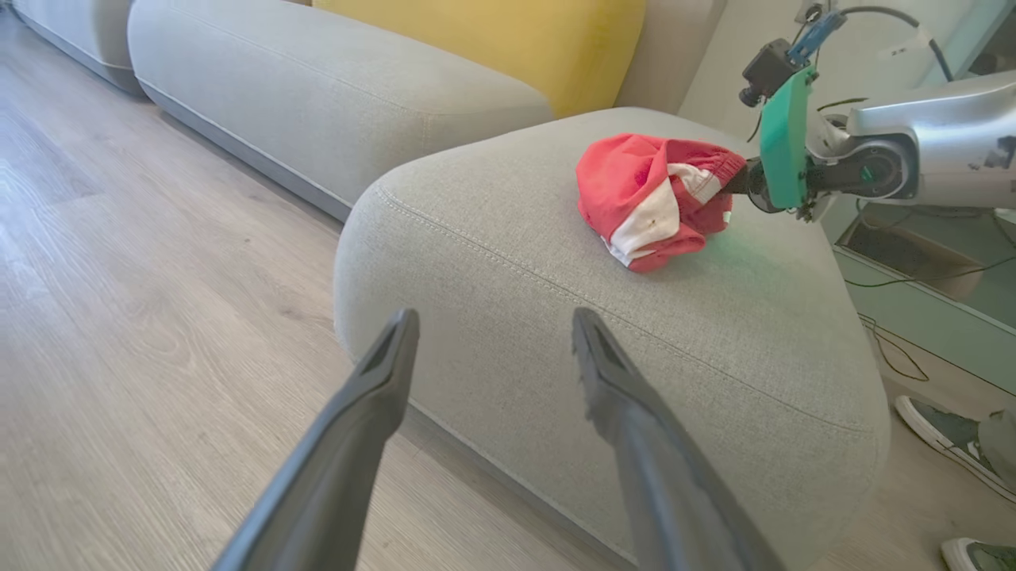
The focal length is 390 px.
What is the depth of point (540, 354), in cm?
32.2
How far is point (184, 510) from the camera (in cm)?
40.0
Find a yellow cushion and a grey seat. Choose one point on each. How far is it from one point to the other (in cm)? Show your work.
Yellow cushion: at (508, 40), depth ~ 102.7 cm
Grey seat: at (754, 333), depth ~ 29.7 cm
Gap across the image ~ 69.6 cm
Depth gap = 102.7 - 29.7 = 73.0 cm
Distance = sqrt(gap across the image**2 + depth gap**2) = sqrt(69.6**2 + 73.0**2) = 100.9 cm
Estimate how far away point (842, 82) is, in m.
1.075
